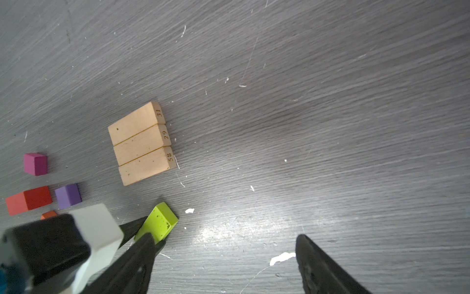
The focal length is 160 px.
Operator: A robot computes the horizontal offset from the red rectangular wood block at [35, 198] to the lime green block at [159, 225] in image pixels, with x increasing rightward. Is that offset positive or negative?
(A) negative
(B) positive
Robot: (B)
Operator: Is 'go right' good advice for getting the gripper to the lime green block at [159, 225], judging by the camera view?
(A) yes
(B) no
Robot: (B)
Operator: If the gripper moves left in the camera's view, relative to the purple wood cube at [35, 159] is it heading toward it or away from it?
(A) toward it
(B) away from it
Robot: (A)
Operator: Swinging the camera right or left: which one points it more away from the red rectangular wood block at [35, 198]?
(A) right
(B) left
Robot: (A)
